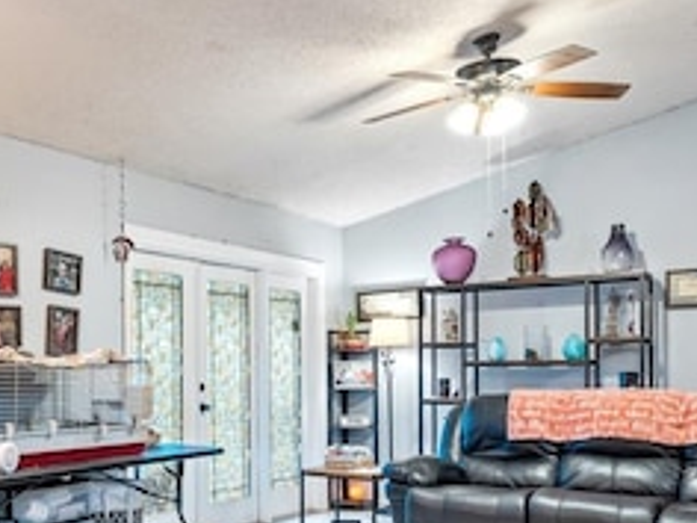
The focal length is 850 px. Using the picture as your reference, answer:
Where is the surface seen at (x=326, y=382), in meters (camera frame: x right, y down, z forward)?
(-0.21, 1.01, 7.19)

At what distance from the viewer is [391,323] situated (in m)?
6.81

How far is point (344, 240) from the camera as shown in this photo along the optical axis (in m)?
7.68

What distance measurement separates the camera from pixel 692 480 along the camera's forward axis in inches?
202

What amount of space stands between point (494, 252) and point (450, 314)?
0.55m

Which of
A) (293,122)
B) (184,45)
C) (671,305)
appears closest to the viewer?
(184,45)

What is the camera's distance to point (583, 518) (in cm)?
481

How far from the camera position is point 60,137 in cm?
465

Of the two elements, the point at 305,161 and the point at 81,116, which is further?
the point at 305,161

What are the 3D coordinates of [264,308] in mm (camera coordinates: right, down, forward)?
(-658, 363, 6592)

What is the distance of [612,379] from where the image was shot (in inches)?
255

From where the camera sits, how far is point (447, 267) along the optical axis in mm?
6639

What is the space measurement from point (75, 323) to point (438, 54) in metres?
2.38

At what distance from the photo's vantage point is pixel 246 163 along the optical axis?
5.69 metres

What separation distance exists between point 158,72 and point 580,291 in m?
3.74

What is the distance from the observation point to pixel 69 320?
4738 mm

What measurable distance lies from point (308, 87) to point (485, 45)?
0.86 meters

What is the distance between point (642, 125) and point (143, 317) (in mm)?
3622

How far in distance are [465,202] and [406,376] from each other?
4.66 feet

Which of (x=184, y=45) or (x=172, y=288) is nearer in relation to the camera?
(x=184, y=45)

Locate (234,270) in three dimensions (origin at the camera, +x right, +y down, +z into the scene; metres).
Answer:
(-0.85, 0.07, 6.35)

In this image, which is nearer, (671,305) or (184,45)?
(184,45)

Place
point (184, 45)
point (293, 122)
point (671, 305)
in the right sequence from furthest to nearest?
point (671, 305), point (293, 122), point (184, 45)
